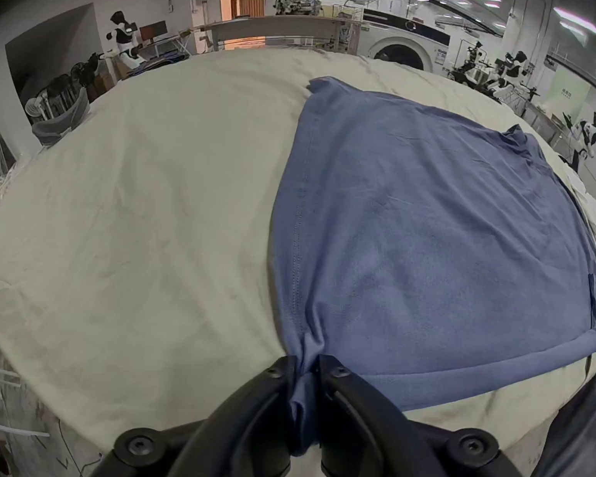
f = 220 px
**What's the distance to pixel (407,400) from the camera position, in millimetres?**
122 mm

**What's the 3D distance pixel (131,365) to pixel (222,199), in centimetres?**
14.6 cm

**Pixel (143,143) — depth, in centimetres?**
22.3 cm

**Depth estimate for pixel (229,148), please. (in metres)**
0.210 m

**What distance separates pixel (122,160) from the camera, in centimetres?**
20.5 cm

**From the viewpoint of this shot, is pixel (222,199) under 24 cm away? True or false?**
true

